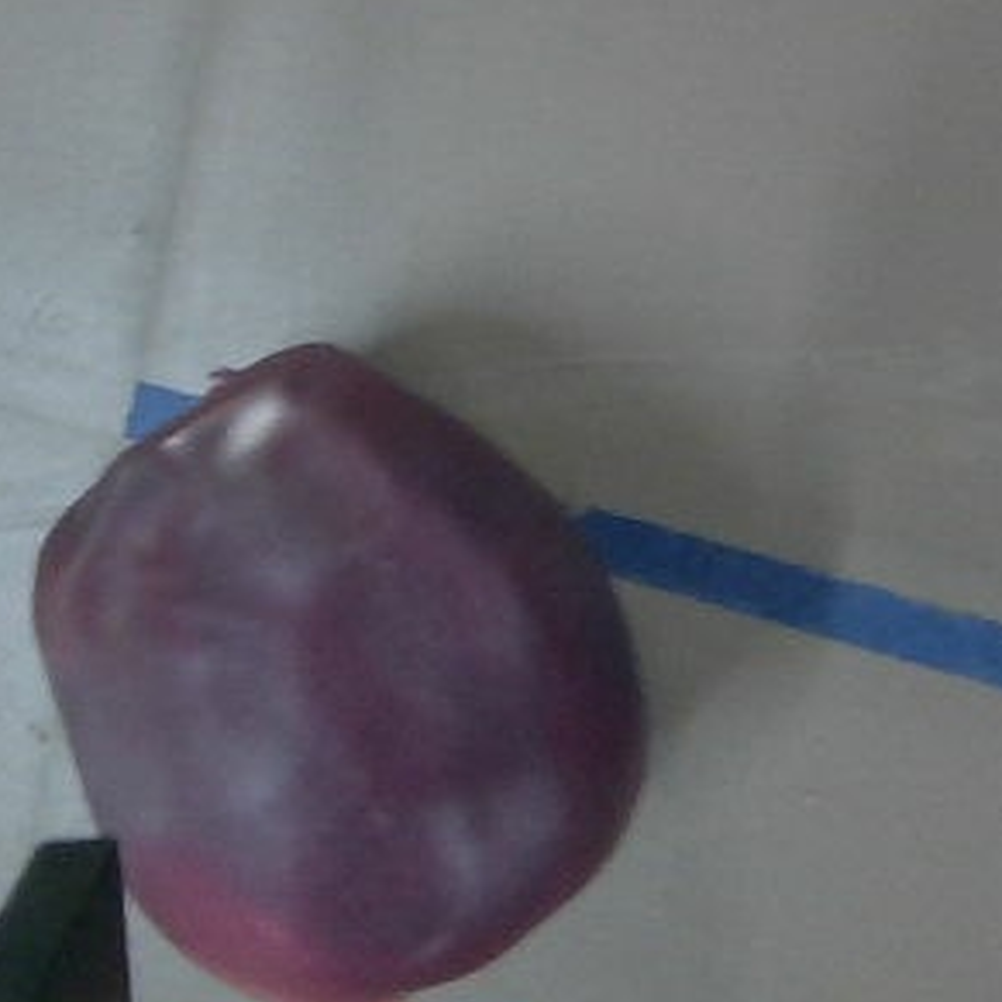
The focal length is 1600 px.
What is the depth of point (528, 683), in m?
0.213
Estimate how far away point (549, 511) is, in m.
0.238
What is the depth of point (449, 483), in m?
0.221
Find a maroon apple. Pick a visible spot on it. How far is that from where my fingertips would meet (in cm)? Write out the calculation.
Where the fingertips would meet: pixel (600, 865), depth ≈ 16.0 cm
Maroon apple: pixel (342, 666), depth ≈ 21.0 cm
Forward = object depth - fingertip depth = 21.0 - 16.0 = 5.0 cm
Right of the fingertips ≈ -3.0 cm
Down from the fingertips ≈ -0.8 cm
Total distance = sqrt(forward^2 + right^2 + down^2) = sqrt(5.0^2 + (-3.0)^2 + (-0.8)^2) = 5.9 cm
